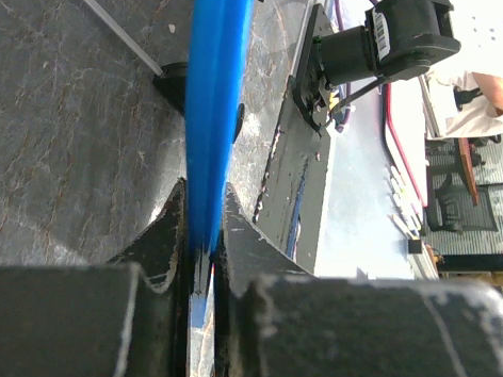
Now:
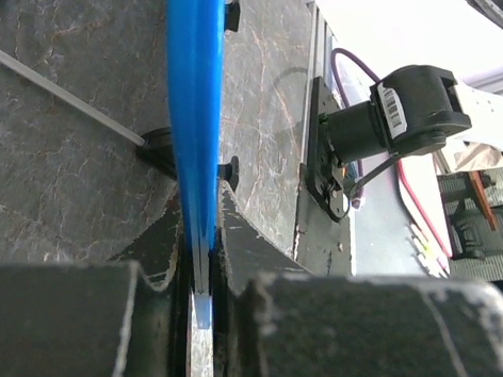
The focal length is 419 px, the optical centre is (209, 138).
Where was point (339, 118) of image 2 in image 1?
[332, 41]
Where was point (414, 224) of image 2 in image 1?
[393, 166]
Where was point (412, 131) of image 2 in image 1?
[396, 53]
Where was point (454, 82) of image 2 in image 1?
[450, 8]
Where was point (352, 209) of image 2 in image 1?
[334, 130]
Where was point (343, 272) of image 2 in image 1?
[318, 179]
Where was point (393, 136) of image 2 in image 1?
[380, 59]
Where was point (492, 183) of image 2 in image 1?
[482, 163]
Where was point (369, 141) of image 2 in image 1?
[358, 64]
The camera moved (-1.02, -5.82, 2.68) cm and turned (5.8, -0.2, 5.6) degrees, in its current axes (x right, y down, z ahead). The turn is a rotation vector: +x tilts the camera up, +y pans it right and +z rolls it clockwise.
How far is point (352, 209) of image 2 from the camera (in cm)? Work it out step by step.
Same point in image 1: (334, 130)
Lens distortion: small
With the camera's turn undone = (334, 130) rotated by (-5.8, 0.2, -5.6) degrees = (337, 160)
Parallax in y = 160 − 209 = -49 px
Pixels from centre = 160 − 138 = 22 px
Depth = (focal length × move down − pixels from centre × move ahead) / parallax = (419 × (-5.82) − 22 × 2.68) / (-49) = (-2438.58 − 58.96) / (-49) = -2497.54 / (-49) = 51.0 cm
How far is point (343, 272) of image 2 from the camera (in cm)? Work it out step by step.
Same point in image 1: (318, 179)
Lens distortion: small
With the camera's turn undone = (318, 179) rotated by (-5.8, 0.2, -5.6) degrees = (327, 211)
Parallax in y = 211 − 272 = -61 px
Pixels from centre = 211 − 138 = 73 px
Depth = (focal length × move down − pixels from centre × move ahead) / parallax = (419 × (-5.82) − 73 × 2.68) / (-61) = (-2438.58 − 195.64) / (-61) = -2634.22 / (-61) = 43.2 cm
